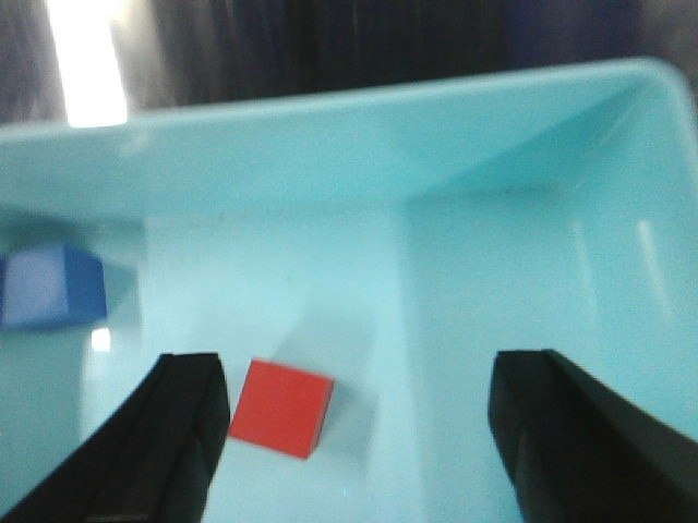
(1) Estimate the red cube @ (285, 400)'s real width, not how big it looks in the image.
Solution: Approximately 3.8 cm.
(2) Find the depth of the pale-blue tub @ (376, 239).
Solution: Approximately 28.6 cm.
(3) What's the depth of the red cube @ (285, 400) in this frame?
Solution: Approximately 23.3 cm.
(4) Estimate, in the real 3D scene, the distance from the blue cube @ (55, 280) to the red cube @ (285, 400).
Solution: Approximately 12.3 cm.
